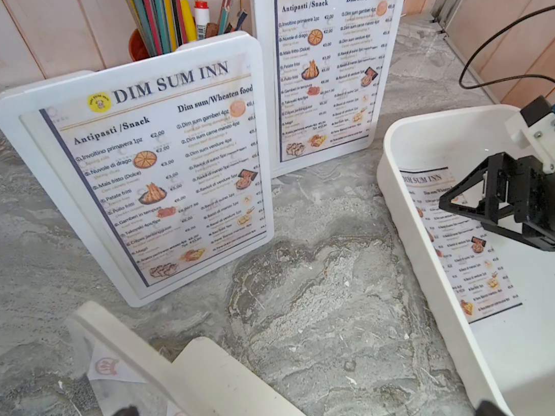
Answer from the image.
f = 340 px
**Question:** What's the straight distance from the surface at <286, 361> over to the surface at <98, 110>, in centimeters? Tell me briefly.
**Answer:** That's roughly 26.6 centimeters.

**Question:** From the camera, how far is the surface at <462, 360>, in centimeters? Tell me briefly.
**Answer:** Looks like 32.2 centimeters.

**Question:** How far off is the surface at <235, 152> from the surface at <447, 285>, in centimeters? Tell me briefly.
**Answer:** Roughly 23.3 centimeters.

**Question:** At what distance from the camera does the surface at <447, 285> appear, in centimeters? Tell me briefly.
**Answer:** The surface at <447, 285> sits about 31.9 centimeters away.

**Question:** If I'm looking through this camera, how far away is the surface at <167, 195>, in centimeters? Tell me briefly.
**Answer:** About 28.9 centimeters.

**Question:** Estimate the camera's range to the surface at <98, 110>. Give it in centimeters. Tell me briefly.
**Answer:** It's roughly 22.5 centimeters from the lens.

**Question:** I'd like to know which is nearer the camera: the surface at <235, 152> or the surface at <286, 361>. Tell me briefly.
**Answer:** The surface at <235, 152> is closest.

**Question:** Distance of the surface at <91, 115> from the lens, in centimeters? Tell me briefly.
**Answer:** About 22.6 centimeters from the camera.

